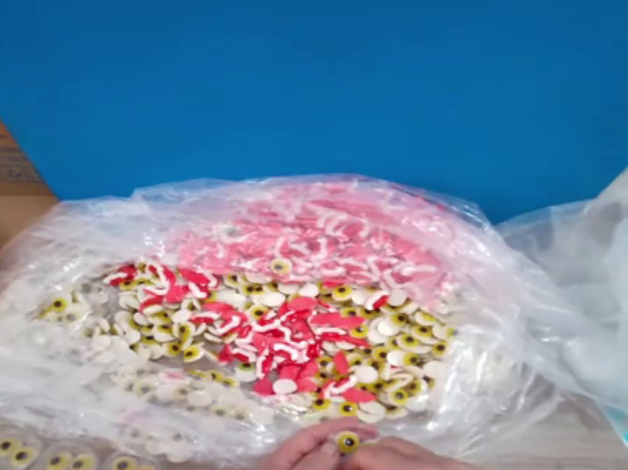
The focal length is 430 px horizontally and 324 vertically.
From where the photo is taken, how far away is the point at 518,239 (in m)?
0.481

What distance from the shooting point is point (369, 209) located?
450 millimetres

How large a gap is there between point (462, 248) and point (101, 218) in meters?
0.349

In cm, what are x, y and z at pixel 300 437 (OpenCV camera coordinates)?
(-0.9, 19.5, 28.0)

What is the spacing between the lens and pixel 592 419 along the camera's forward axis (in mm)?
367

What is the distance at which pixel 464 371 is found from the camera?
0.352 meters

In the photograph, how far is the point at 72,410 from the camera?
0.318 m

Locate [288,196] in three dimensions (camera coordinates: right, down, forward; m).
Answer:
(-0.027, -0.047, 0.457)

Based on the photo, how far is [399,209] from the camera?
457mm

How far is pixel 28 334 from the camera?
1.223 ft

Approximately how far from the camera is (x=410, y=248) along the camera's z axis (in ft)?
1.389

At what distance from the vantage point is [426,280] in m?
0.409

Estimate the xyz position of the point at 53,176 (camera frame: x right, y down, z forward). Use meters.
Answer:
(-0.259, -0.074, 0.449)
